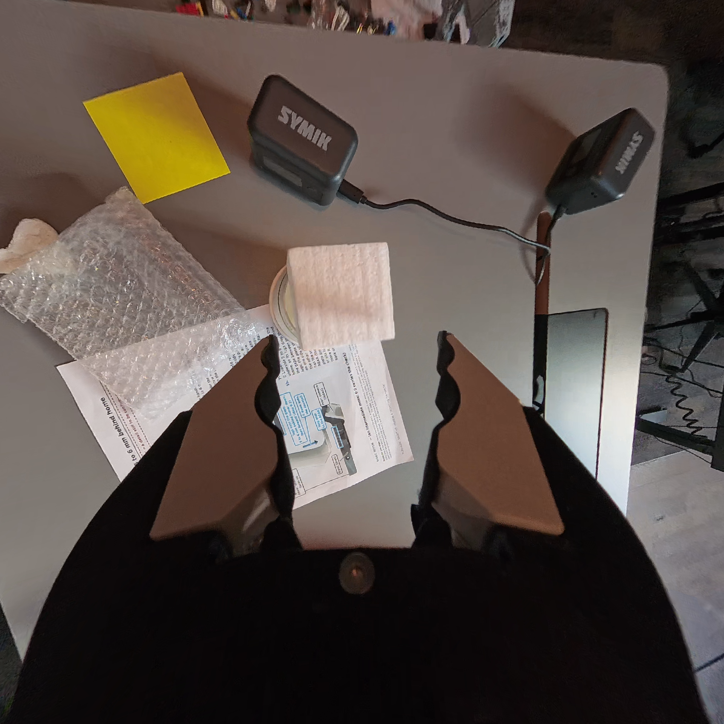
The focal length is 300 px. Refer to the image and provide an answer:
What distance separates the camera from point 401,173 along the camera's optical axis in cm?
30.0

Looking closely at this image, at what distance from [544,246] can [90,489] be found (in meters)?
0.514

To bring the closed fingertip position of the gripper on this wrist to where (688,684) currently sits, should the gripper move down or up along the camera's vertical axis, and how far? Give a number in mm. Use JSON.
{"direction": "down", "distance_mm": 58}

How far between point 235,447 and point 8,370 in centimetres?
31.2

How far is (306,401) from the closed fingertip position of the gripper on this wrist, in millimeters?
182

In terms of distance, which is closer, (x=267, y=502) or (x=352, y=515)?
(x=267, y=502)

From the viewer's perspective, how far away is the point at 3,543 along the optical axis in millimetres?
269

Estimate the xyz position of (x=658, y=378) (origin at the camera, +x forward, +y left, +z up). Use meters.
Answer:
(1.898, -1.851, -0.103)

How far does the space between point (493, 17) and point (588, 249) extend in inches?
17.69

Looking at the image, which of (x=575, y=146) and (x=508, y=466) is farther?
(x=575, y=146)

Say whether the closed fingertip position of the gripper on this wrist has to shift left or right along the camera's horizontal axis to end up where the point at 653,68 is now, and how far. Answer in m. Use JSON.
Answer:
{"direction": "right", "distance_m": 0.334}

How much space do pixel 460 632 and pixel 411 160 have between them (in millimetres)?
352

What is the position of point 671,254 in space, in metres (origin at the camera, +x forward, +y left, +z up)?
(1.747, -1.782, 0.619)

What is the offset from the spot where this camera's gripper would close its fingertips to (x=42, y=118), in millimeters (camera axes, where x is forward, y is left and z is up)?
(75, 239, 170)

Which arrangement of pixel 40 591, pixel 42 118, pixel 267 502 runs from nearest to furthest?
pixel 267 502 → pixel 42 118 → pixel 40 591

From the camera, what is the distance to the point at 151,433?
285mm

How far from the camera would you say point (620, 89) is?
0.342 m

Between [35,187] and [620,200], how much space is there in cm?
58.5

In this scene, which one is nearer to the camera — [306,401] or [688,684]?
[688,684]

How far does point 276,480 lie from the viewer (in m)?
0.070

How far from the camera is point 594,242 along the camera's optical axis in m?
0.371

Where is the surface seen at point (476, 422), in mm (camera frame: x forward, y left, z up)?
(85, -32, -17)

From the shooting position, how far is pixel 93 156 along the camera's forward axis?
24.0 centimetres

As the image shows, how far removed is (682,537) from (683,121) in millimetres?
2719

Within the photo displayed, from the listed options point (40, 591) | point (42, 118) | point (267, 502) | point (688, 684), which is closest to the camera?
point (688, 684)

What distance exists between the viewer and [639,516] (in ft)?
6.754

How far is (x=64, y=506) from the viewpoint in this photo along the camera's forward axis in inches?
10.89
